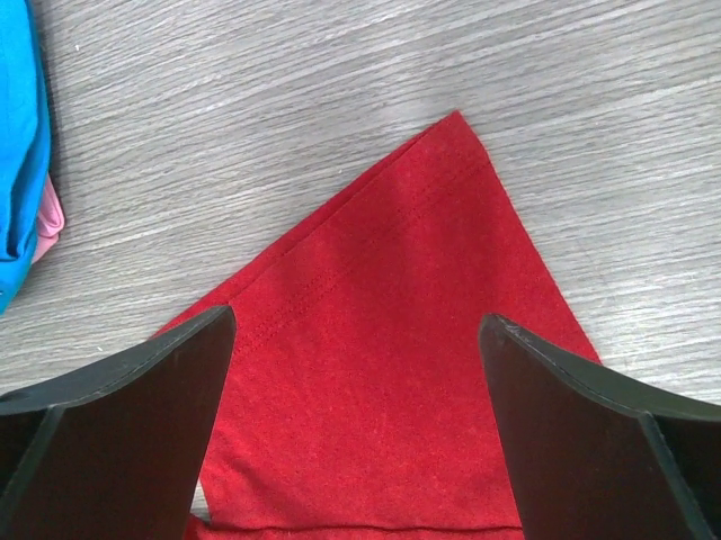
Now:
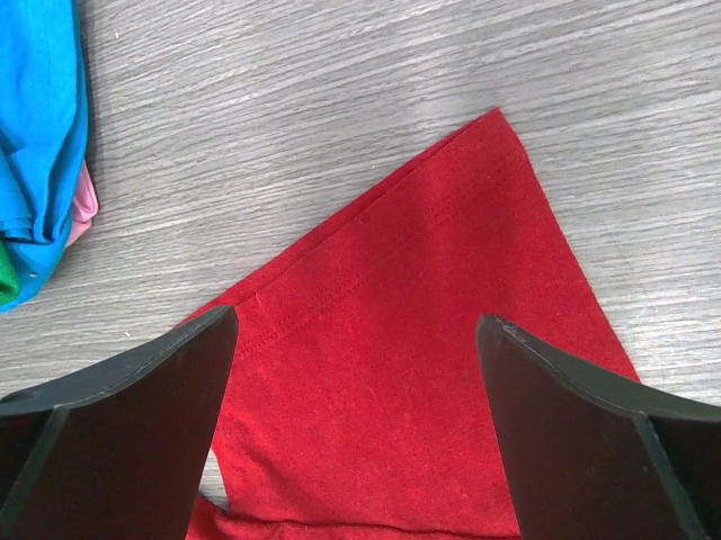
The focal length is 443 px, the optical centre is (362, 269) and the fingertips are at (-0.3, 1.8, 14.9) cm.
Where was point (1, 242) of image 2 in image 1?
out of view
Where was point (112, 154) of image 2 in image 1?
[77, 167]
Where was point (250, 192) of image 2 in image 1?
[219, 201]
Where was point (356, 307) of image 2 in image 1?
[329, 311]
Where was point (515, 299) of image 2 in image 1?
[483, 296]
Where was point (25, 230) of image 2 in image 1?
out of view
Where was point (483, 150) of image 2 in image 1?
[446, 152]
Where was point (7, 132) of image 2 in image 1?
out of view
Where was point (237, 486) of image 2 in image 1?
[218, 496]
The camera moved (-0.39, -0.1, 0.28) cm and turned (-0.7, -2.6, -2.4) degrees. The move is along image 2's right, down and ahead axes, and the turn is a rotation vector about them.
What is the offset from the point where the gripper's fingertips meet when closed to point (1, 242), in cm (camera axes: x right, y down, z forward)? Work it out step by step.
In image 1: out of view, so can't triangulate
Depth ≈ 19.5 cm
Right of the camera ≈ -16.1 cm
Down from the camera ≈ -1.2 cm
Offset = (right, down, depth) - fingertips = (-16.1, -1.2, 19.5) - (-0.3, 1.8, 14.9) = (-15.8, -3.0, 4.6) cm
Is that point where the fingertips would close? no
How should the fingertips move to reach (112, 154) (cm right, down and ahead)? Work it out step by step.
In image 1: (77, 167)
Lens distortion: small
Without the rotation = (77, 167) rotated by (0.7, 2.6, 2.4) degrees = (108, 153)
Parallax in x = 108 - 112 = -4 px, too small to triangulate
Depth ≈ 22.6 cm
Right of the camera = (x - centre x) × depth / focal length = (112 - 362) × 22.6 / 443 = -12.8 cm
Down from the camera = (y - centre y) × depth / focal length = (154 - 269) × 22.6 / 443 = -5.9 cm
Offset = (right, down, depth) - fingertips = (-12.8, -5.9, 22.6) - (-0.3, 1.8, 14.9) = (-12.5, -7.7, 7.7) cm
Is that point where the fingertips would close? no
